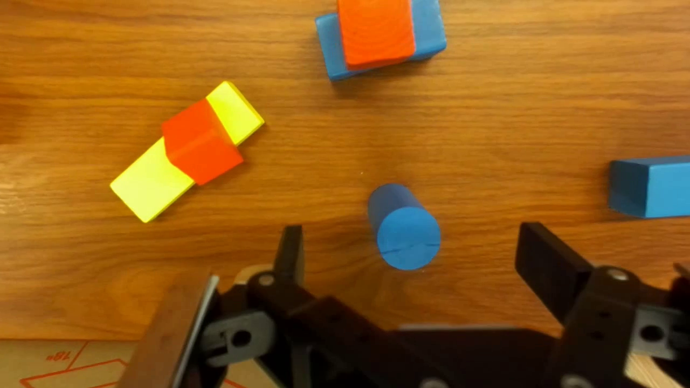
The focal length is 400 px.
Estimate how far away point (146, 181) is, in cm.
22.8
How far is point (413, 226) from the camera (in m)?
0.183
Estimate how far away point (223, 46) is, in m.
0.226
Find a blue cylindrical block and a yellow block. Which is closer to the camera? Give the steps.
Blue cylindrical block: pixel (406, 228), depth ≈ 18.3 cm
Yellow block: pixel (240, 119), depth ≈ 22.1 cm
Depths: 18.3 < 22.1
Closer: blue cylindrical block
